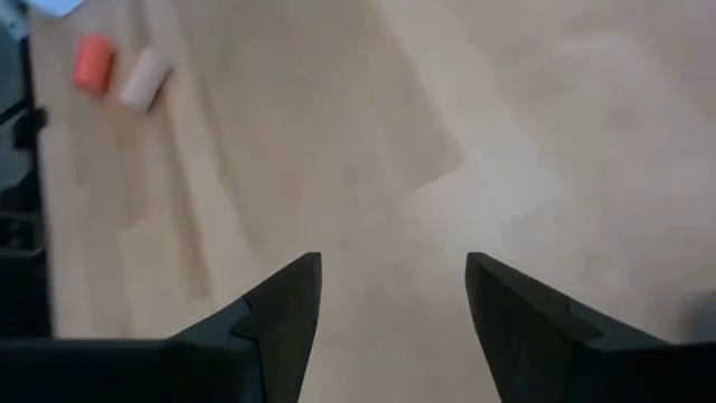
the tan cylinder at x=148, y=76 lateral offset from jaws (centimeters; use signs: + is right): -22.9
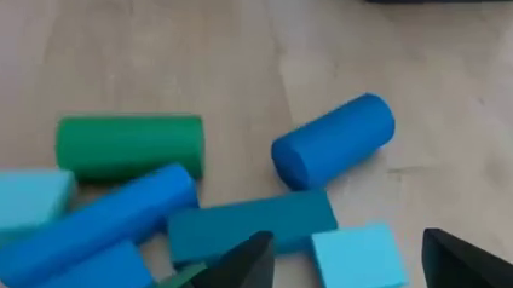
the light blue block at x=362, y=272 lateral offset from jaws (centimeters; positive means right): +1.1
